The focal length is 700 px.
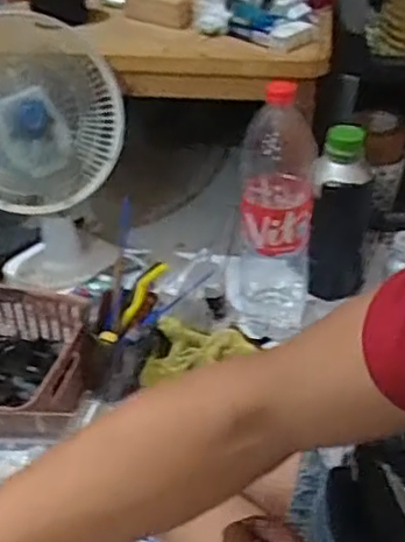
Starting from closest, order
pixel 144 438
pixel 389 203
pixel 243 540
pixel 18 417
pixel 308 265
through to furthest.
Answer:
pixel 144 438
pixel 243 540
pixel 18 417
pixel 308 265
pixel 389 203

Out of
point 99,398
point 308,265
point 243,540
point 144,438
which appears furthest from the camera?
point 308,265

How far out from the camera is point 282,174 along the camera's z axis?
0.87m

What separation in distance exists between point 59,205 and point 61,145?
2.94 inches

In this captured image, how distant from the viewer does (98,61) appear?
899mm

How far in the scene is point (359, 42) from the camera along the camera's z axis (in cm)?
96.1

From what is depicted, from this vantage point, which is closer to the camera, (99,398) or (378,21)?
(99,398)

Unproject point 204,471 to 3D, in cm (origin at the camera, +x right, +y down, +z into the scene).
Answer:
(0.1, 11.5, 39.2)

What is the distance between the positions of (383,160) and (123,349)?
20.79 inches

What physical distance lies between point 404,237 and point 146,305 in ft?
1.17

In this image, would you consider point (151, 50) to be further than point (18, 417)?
Yes

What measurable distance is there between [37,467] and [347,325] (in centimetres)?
19.3

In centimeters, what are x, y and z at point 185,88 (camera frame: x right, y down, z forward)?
(-2.1, -22.5, 91.3)

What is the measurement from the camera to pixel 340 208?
92.2 cm

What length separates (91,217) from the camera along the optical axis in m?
1.13

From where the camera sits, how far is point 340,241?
3.162 ft

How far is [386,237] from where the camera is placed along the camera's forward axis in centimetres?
110.2

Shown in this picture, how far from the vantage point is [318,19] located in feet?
3.12

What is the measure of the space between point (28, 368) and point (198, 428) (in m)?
0.45

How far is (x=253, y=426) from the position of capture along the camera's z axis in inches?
15.07

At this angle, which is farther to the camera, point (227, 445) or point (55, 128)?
point (55, 128)

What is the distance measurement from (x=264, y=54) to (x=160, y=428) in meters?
0.62

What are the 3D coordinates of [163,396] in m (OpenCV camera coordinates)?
(-0.022, 0.071, 0.389)
